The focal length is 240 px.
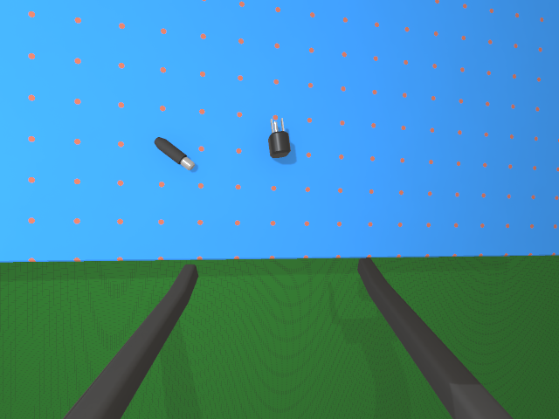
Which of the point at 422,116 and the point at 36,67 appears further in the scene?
the point at 422,116

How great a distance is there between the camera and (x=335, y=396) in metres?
1.205

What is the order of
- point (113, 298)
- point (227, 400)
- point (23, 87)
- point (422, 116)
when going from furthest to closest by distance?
point (227, 400)
point (113, 298)
point (422, 116)
point (23, 87)

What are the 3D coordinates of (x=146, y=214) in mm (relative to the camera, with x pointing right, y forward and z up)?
(-160, 287, -6)

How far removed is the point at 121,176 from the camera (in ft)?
0.926

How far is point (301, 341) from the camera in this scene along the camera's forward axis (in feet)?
3.837

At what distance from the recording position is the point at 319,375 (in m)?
1.188

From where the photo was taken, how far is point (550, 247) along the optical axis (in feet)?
1.256

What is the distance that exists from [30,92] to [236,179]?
0.243m

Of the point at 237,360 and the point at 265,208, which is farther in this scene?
the point at 237,360

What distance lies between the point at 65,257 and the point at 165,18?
0.303 meters

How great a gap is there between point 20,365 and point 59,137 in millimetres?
1302

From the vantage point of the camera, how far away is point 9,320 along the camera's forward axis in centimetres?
97.3

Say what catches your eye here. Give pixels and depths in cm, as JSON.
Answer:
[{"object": "plug", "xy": [279, 141], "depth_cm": 27.4}]

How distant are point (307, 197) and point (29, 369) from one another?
4.708 ft

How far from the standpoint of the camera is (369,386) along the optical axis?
4.045 feet

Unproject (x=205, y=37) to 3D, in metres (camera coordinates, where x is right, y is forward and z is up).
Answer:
(-0.090, 0.293, 0.211)

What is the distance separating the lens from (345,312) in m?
1.201
